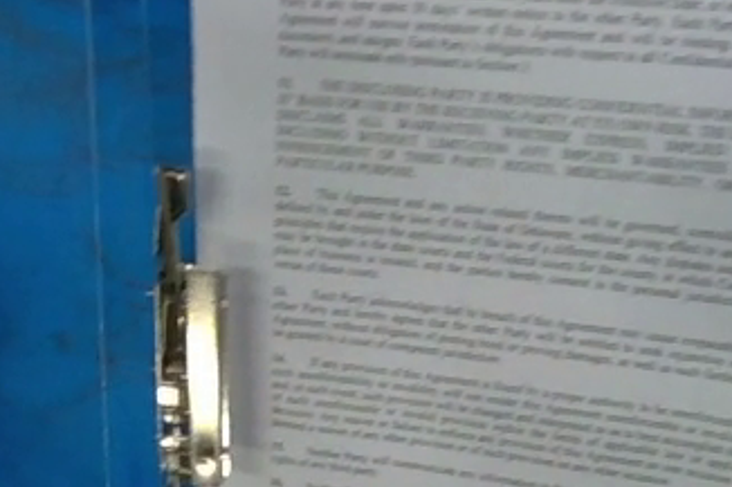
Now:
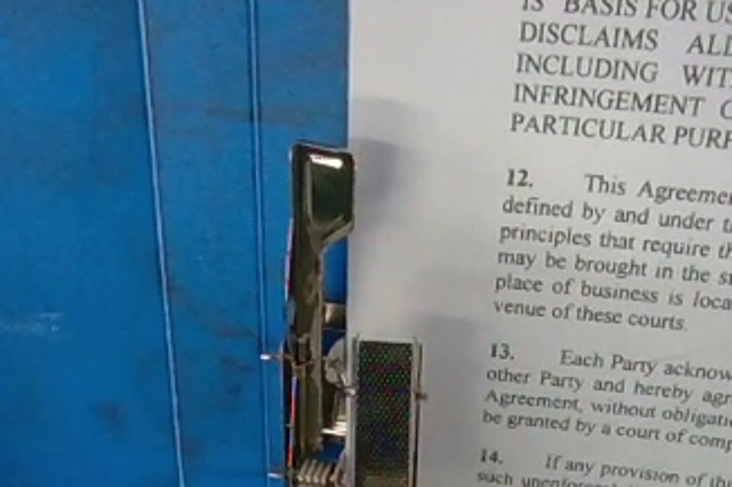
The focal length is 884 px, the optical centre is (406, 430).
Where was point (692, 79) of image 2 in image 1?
[364, 140]
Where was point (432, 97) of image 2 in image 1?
[236, 149]
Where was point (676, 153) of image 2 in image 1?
[361, 178]
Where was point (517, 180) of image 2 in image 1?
[282, 192]
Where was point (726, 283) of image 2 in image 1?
[396, 250]
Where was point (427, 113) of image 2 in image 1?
[234, 157]
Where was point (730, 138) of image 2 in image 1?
[386, 170]
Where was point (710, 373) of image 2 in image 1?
[394, 303]
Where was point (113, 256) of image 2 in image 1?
[67, 239]
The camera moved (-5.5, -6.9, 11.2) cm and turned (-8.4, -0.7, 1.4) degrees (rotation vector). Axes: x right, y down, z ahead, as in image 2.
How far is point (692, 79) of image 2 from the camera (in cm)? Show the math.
In image 1: (364, 140)
Lens distortion: small
With the camera's turn undone = (364, 140) rotated by (8.4, 0.7, -1.4) degrees = (363, -11)
Shift in x = 363 - 692 = -329 px
Pixels from centre = 363 - 406 = -43 px
Depth = (focal length × move right - pixels from centre × move ahead) / shift = (884 × (-5.5) - (-43) × 11.2) / (-329) = (-4862 - (-481.6)) / (-329) = -4380.4 / (-329) = 13.3 cm
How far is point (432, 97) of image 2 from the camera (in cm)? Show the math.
In image 1: (236, 149)
Lens distortion: small
With the camera's turn undone = (236, 149) rotated by (8.4, 0.7, -1.4) degrees = (228, 4)
Shift in x = 228 - 432 = -204 px
Pixels from centre = 228 - 406 = -178 px
Depth = (focal length × move right - pixels from centre × move ahead) / shift = (884 × (-5.5) - (-178) × 11.2) / (-204) = (-4862 - (-1993.6)) / (-204) = -2868.4 / (-204) = 14.1 cm
